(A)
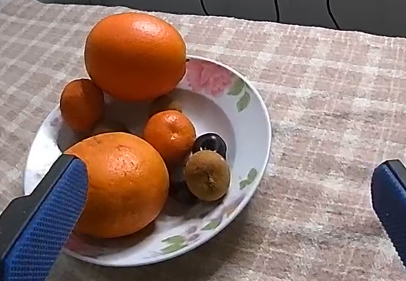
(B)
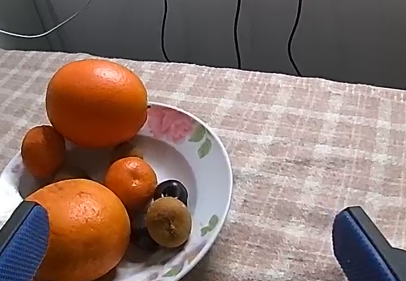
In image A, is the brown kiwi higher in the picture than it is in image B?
yes
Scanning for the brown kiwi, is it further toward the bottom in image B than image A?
yes
